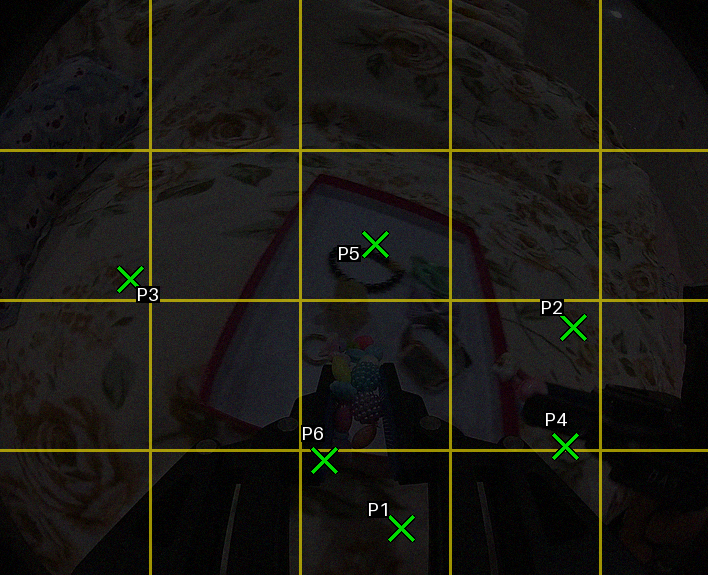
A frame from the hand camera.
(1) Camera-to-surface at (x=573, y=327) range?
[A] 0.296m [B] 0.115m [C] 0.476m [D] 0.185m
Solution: A
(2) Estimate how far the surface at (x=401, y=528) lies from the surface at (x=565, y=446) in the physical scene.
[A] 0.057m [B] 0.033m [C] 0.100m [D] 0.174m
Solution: D
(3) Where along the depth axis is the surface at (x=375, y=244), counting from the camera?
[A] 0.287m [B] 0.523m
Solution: A
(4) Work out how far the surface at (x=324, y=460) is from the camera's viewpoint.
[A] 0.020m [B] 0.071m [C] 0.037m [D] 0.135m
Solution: B
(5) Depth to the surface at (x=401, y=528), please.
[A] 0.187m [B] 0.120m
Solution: B
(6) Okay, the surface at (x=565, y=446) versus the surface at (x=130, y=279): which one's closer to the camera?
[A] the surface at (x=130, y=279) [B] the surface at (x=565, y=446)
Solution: B
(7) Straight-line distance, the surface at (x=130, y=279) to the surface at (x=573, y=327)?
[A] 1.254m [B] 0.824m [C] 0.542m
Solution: C
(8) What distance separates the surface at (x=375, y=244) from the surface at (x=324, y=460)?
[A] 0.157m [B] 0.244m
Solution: B
